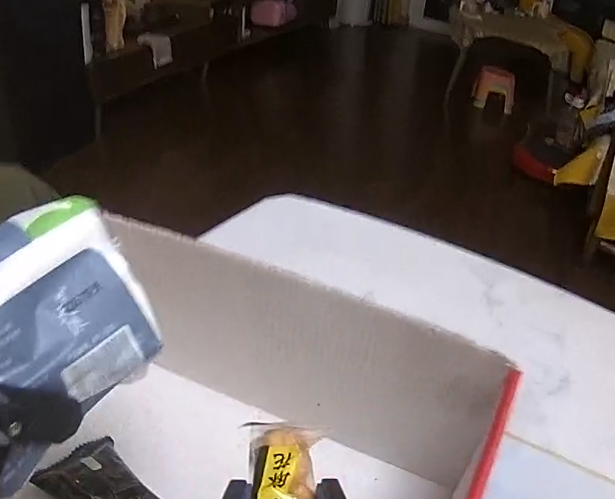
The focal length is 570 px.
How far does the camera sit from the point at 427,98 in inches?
119.87

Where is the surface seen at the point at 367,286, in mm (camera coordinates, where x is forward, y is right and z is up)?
(470, 49, -30)

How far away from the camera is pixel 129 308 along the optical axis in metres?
0.203

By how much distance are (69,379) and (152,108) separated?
2.675m

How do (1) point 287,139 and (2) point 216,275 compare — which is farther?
(1) point 287,139

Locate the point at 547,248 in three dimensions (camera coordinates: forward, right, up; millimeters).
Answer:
(1892, 838, 29)

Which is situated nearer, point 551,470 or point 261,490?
point 261,490

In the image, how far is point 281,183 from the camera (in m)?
2.102

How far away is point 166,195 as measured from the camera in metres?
1.992

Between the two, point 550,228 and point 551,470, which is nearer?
point 551,470

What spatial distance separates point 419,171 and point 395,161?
11.4 centimetres

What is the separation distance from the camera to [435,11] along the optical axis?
14.542ft

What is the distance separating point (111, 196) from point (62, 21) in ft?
2.468

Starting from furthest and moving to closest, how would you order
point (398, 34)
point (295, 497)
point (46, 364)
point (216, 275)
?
1. point (398, 34)
2. point (216, 275)
3. point (46, 364)
4. point (295, 497)

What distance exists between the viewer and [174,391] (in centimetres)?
36.0

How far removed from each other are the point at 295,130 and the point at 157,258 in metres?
2.250

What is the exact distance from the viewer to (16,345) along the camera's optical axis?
169 mm

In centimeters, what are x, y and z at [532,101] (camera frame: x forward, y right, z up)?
(322.5, 134.8, 94.7)

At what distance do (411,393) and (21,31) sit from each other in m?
2.063

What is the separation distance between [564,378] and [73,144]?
2.242 metres

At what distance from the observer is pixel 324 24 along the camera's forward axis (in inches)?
164.88

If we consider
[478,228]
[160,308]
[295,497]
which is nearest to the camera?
[295,497]

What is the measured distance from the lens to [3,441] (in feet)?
0.442
